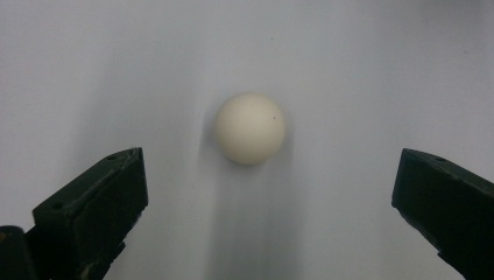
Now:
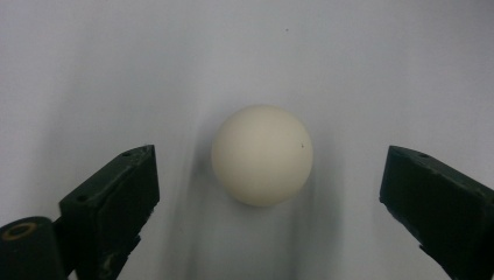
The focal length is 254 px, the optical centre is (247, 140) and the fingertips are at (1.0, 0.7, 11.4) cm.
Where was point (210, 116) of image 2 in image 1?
[212, 104]
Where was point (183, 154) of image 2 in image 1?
[192, 134]
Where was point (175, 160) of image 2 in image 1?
[185, 139]
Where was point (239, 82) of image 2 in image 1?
[234, 78]
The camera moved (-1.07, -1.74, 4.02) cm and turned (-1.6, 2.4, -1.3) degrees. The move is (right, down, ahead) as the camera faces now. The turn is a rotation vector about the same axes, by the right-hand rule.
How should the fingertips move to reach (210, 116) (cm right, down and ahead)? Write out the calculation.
Match in image 1: (212, 104)
Lens distortion: small
Corrected for the turn = (212, 104) rotated by (1.6, -2.4, 1.3) degrees = (202, 96)
Shift in y = 96 - 116 = -20 px
Pixels from centre = 96 - 140 = -44 px
Depth = (focal length * move down - pixels from centre * move ahead) / shift = (254 * (-1.74) - (-44) * 4.02) / (-20) = (-441.96 - (-176.88)) / (-20) = -265.08 / (-20) = 13.3 cm
Right of the camera = (x - centre x) * depth / focal length = (210 - 247) * 13.3 / 254 = -1.9 cm
Down from the camera = (y - centre y) * depth / focal length = (116 - 140) * 13.3 / 254 = -1.3 cm
From the fingertips = (right, down, depth) - fingertips = (-1.9, -1.3, 13.3) - (1.0, 0.7, 11.4) = (-2.9, -2.0, 1.9) cm
Between the fingers? no
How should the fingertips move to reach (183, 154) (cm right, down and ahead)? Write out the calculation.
Match in image 1: (192, 134)
Lens distortion: small
Corrected for the turn = (192, 134) rotated by (1.6, -2.4, 1.3) degrees = (181, 125)
Shift in y = 125 - 154 = -29 px
Pixels from centre = 125 - 140 = -15 px
Depth = (focal length * move down - pixels from centre * move ahead) / shift = (254 * (-1.74) - (-15) * 4.02) / (-29) = (-441.96 - (-60.3)) / (-29) = -381.66 / (-29) = 13.2 cm
Right of the camera = (x - centre x) * depth / focal length = (183 - 247) * 13.2 / 254 = -3.3 cm
Down from the camera = (y - centre y) * depth / focal length = (154 - 140) * 13.2 / 254 = 0.7 cm
From the fingertips = (right, down, depth) - fingertips = (-3.3, 0.7, 13.2) - (1.0, 0.7, 11.4) = (-4.3, 0.0, 1.8) cm
Between the fingers? no
